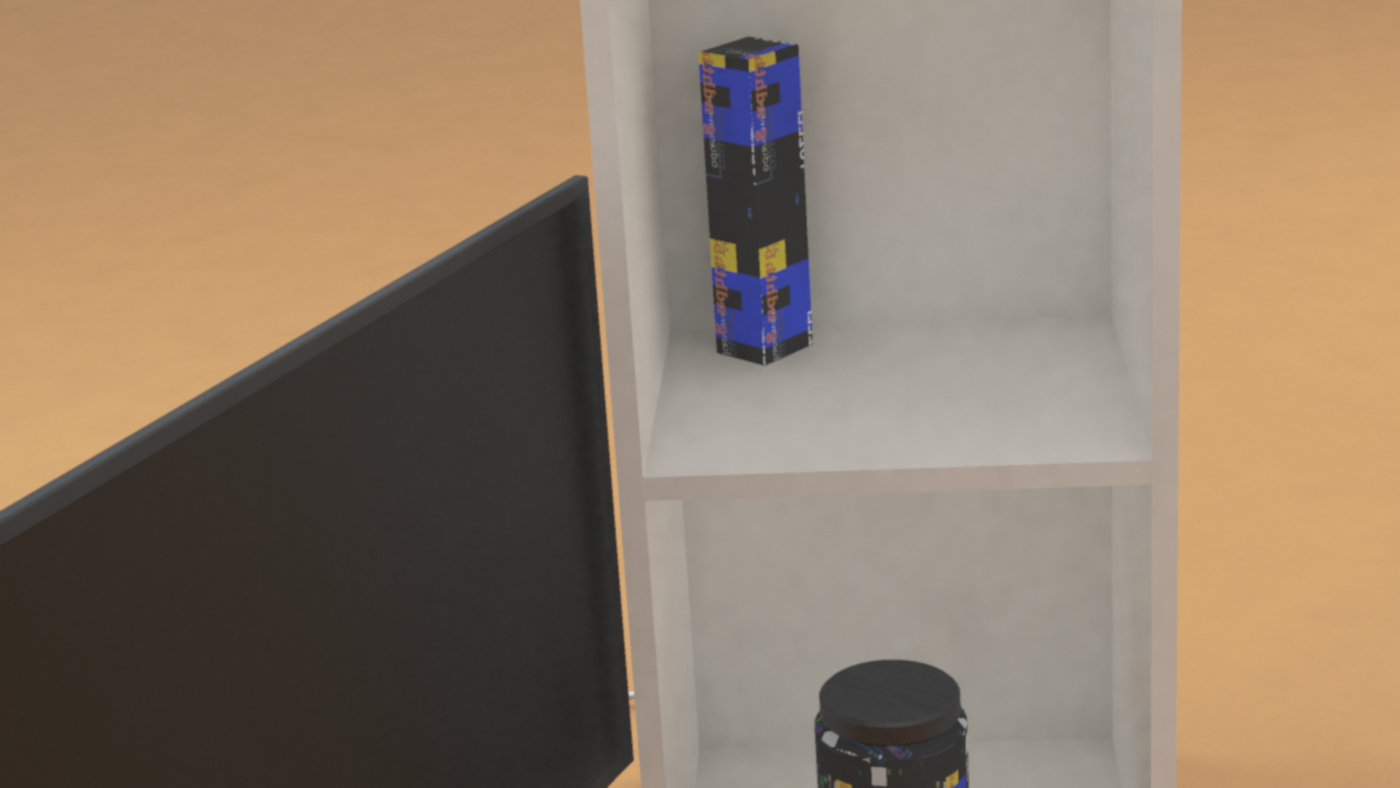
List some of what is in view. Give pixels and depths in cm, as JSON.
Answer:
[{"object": "box", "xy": [756, 198], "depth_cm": 148.0}]

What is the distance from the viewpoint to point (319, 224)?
2.875m

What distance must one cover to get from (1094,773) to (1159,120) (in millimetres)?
508

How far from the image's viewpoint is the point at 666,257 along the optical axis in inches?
61.72

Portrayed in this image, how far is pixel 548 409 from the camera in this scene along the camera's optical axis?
4.355ft

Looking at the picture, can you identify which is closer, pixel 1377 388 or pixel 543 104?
pixel 1377 388

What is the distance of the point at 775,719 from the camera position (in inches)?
66.10

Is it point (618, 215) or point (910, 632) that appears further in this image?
point (910, 632)

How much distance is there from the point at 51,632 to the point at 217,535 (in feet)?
0.348

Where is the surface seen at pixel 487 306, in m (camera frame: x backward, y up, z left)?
(-1.261, 0.043, 0.103)

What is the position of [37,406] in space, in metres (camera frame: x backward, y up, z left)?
(-2.394, -0.012, 0.612)

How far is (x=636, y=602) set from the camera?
140.1 cm

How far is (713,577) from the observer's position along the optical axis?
1.644 meters

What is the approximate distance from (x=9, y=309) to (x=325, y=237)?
1.160 ft

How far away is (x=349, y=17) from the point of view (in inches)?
151.23

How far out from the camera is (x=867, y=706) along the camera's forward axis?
4.788 feet

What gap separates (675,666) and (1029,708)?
0.266 metres

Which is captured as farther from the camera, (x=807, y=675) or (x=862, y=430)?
(x=807, y=675)
